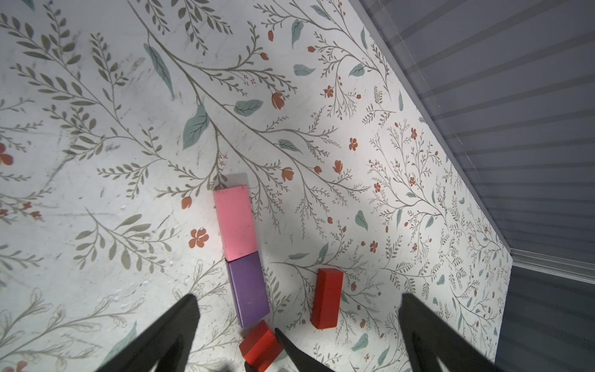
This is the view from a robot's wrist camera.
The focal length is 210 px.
What's farther from the viewpoint: the point at 57,237 or the point at 281,196?
=> the point at 281,196
The point at 194,23: less than 440 mm from camera?
=> yes
How far away from the viewer does the point at 466,34 sit?
=> 286 mm
